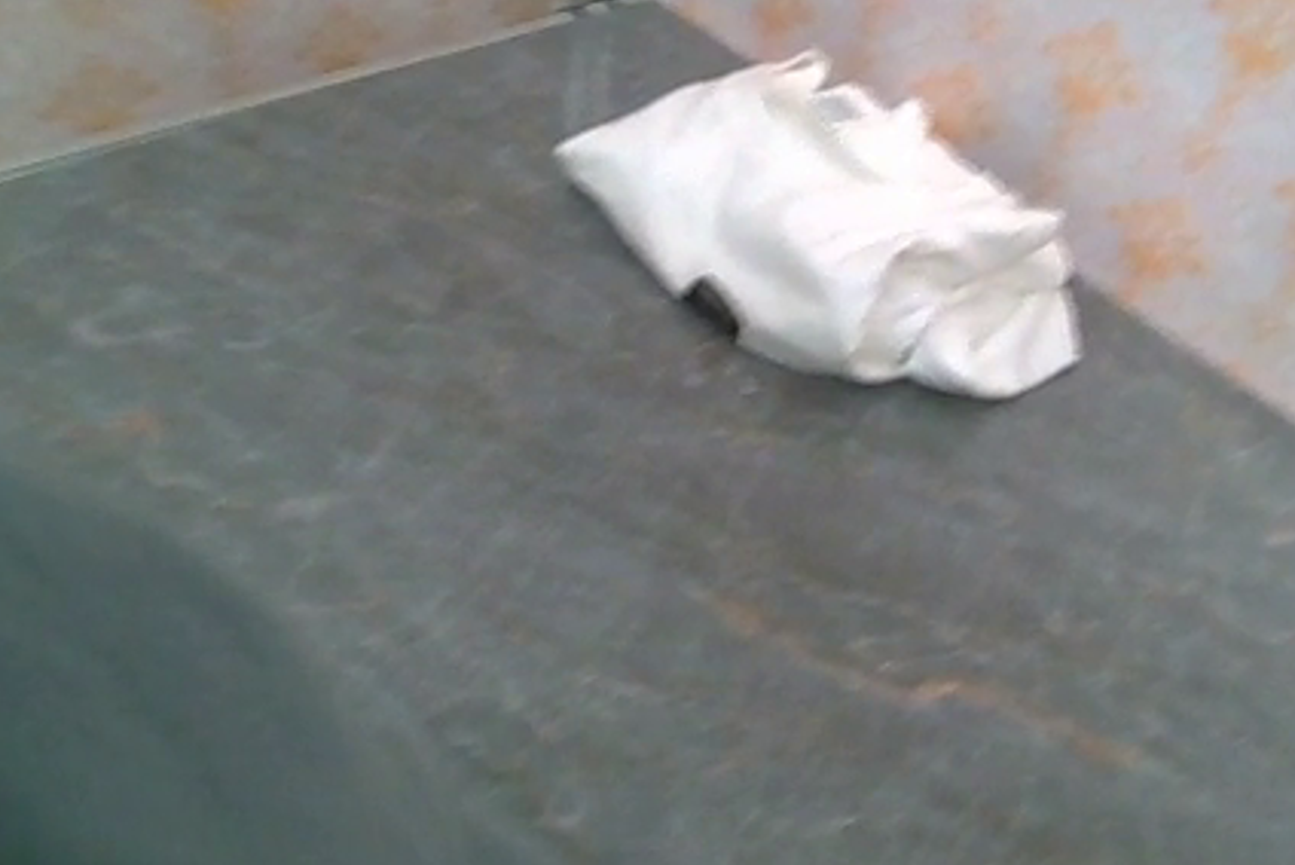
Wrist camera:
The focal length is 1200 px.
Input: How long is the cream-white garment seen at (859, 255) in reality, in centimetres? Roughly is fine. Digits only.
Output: 24
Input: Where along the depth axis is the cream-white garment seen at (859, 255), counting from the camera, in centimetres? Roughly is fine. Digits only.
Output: 52
